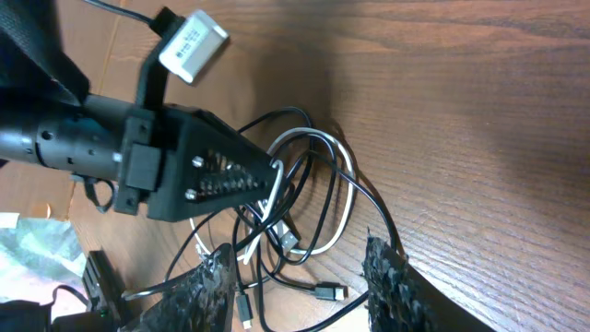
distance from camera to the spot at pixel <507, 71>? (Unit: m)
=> Approximately 0.161 m.
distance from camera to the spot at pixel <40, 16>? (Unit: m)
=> Approximately 0.150 m.
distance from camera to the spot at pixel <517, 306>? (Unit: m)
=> Approximately 0.142 m.
